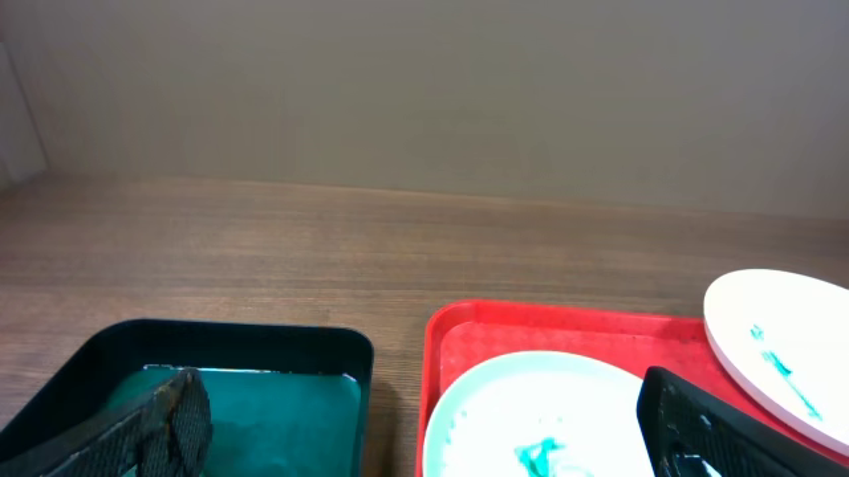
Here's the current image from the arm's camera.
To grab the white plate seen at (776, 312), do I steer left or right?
Right.
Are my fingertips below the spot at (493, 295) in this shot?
Yes.
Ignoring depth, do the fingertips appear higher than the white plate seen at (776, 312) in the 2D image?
No.
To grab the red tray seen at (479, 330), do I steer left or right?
Right.
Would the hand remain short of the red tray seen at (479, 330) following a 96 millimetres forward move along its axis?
Yes.
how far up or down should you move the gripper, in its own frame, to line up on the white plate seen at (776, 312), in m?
Down by 0.16 metres.
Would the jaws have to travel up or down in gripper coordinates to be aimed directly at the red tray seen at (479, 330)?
Down.
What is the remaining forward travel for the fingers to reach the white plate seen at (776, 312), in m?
0.25 metres.
